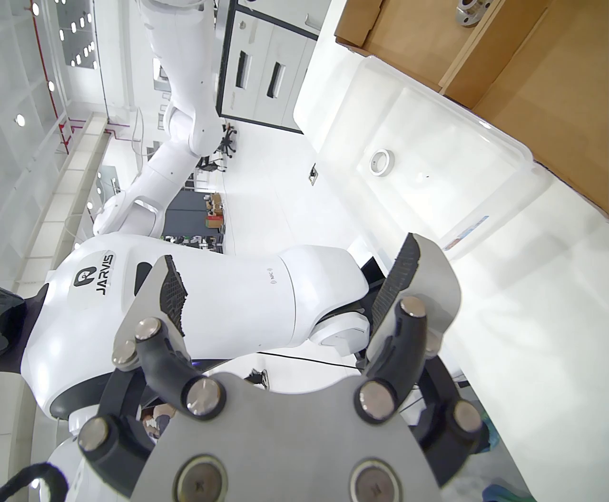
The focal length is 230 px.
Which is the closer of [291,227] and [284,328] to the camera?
[284,328]

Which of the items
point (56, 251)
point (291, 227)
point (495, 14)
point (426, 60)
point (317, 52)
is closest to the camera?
point (495, 14)

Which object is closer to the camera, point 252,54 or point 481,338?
point 481,338

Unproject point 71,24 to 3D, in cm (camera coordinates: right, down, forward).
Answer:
(-393.1, -393.9, 357.8)

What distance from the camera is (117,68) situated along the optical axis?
4.208 meters

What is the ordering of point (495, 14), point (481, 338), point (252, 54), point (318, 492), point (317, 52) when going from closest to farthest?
1. point (318, 492)
2. point (495, 14)
3. point (481, 338)
4. point (317, 52)
5. point (252, 54)

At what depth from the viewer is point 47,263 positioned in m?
3.704

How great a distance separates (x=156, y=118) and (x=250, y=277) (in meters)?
6.129

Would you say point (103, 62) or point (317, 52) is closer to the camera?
point (317, 52)

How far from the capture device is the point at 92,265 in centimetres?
34.1

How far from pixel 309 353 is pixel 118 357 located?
1.938m

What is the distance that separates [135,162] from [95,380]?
6228 mm

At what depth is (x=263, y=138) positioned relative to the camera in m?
3.033

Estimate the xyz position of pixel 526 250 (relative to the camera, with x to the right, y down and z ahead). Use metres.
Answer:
(0.273, 0.009, 0.242)

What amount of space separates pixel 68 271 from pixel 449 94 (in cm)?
59.0

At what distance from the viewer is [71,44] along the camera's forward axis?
12.519ft

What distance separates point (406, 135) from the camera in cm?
38.2

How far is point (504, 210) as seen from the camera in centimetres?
25.6

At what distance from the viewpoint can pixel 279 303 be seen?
17.83 inches

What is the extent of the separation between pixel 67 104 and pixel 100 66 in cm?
123.0

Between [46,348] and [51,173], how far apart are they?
5.756 meters

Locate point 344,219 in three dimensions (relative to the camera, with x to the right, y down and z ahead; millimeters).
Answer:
(356, -161, 1558)

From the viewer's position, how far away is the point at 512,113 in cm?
24.5
